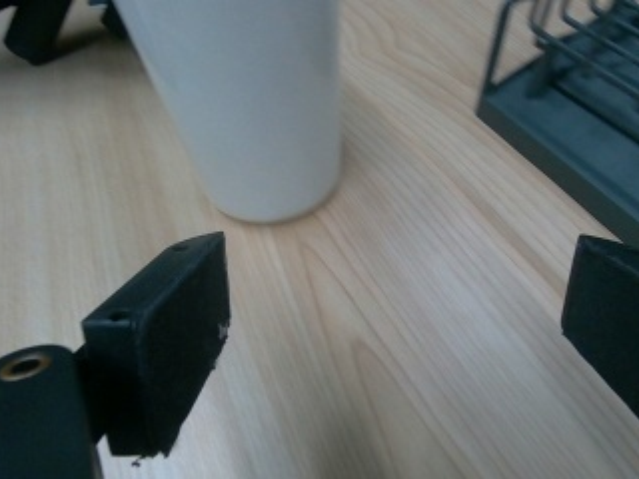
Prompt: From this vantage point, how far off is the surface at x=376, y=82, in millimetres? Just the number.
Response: 258

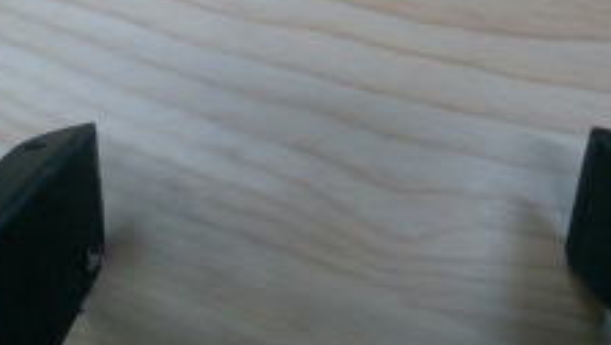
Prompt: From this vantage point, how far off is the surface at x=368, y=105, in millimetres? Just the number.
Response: 117

